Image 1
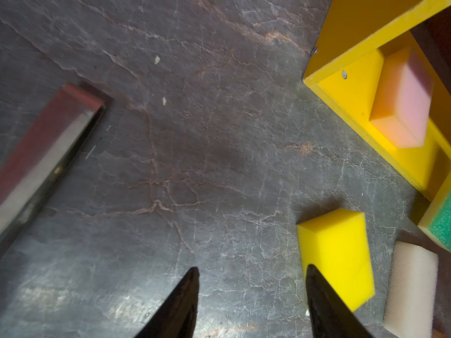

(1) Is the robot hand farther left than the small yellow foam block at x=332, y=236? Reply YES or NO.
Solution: YES.
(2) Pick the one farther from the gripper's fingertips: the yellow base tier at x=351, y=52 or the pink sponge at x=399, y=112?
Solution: The pink sponge.
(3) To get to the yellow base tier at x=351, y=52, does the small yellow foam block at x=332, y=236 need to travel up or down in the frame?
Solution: Up.
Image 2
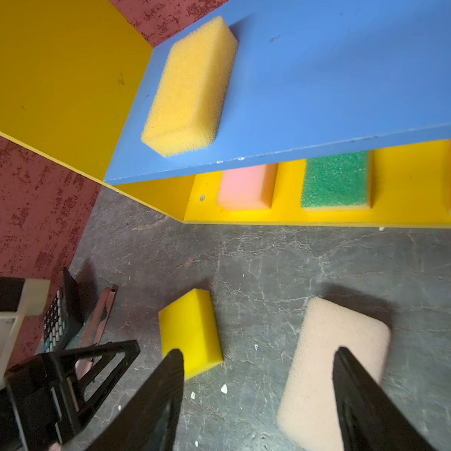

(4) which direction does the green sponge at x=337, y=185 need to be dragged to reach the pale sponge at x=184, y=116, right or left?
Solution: Left.
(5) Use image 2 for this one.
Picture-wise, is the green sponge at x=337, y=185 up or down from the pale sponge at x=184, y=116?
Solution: Down.
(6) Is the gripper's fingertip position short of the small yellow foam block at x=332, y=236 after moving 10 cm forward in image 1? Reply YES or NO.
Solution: NO.
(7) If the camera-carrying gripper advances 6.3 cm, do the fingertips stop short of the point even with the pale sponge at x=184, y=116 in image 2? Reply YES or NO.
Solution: YES.
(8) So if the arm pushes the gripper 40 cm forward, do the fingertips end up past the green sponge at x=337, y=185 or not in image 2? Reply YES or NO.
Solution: YES.
